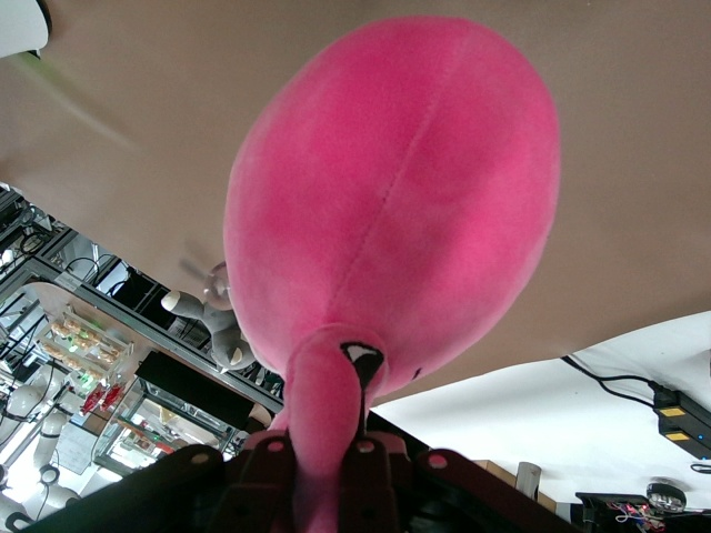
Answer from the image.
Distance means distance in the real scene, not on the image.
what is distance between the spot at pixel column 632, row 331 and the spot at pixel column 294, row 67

22.8in

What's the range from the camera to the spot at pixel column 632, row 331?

24.0in

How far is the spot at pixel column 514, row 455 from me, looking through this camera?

45.7in

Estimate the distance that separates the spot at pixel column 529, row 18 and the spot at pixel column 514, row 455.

43.6in

